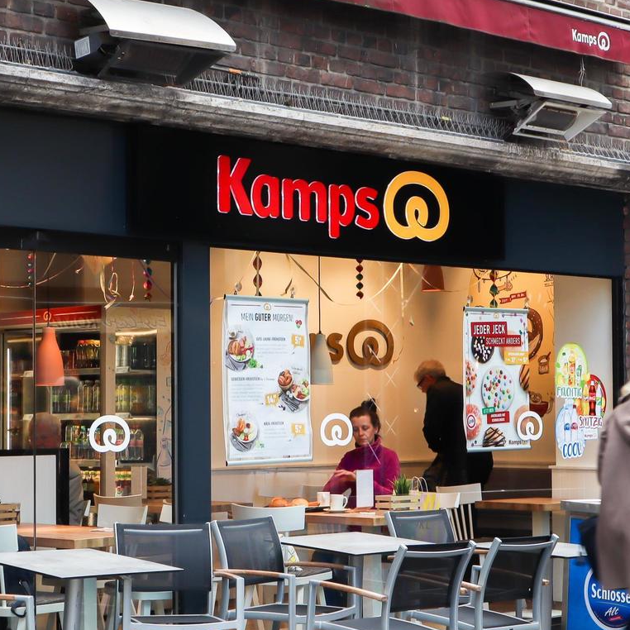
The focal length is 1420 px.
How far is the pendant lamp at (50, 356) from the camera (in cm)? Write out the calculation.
Edge pixels: (50, 326), (50, 386)
Real size ~ 31.7 cm
Size in the image = 386 - 326 = 60 px
Distance from the camera = focal length * real size / size in the image = 1420 * 31.7 / 60 = 750.2 cm
